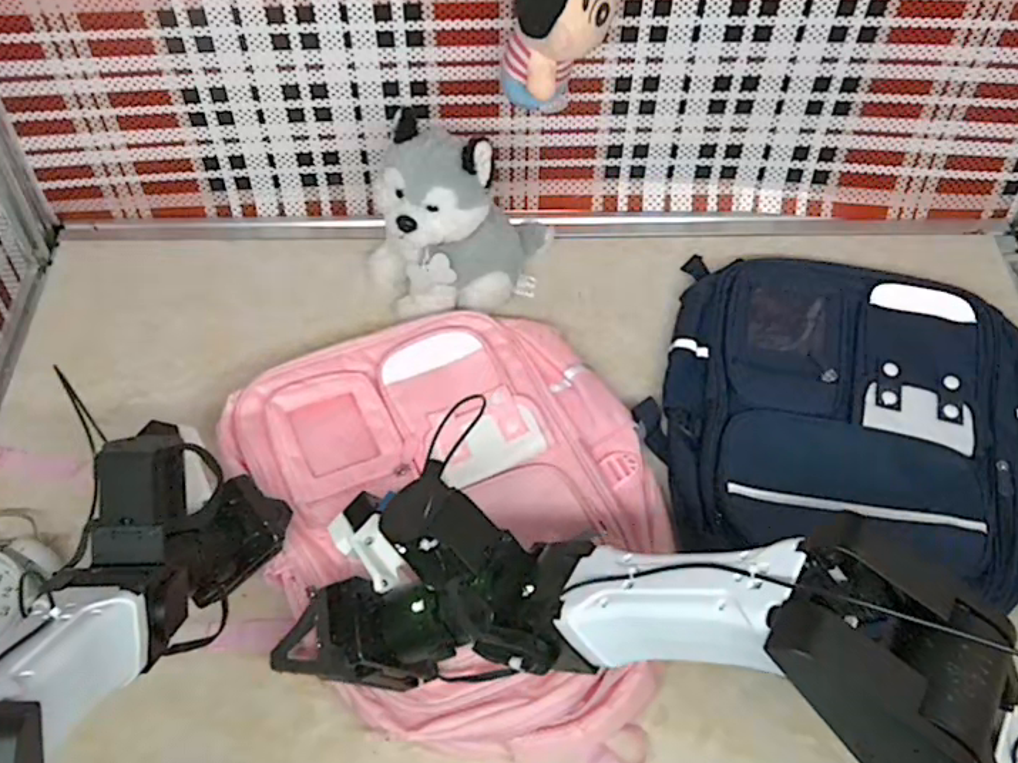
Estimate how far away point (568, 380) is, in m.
1.04
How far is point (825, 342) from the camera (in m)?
1.08
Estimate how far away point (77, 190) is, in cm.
123.9
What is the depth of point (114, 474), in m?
0.71
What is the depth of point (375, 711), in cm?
83.6
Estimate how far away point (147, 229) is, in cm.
128.9
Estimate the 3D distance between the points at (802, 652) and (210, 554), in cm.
48.6
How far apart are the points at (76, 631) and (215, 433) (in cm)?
39.4
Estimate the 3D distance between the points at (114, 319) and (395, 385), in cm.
35.2
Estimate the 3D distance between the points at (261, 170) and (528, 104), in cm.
38.4
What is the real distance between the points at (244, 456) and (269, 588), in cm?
12.7
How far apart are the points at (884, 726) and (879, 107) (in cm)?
84.5
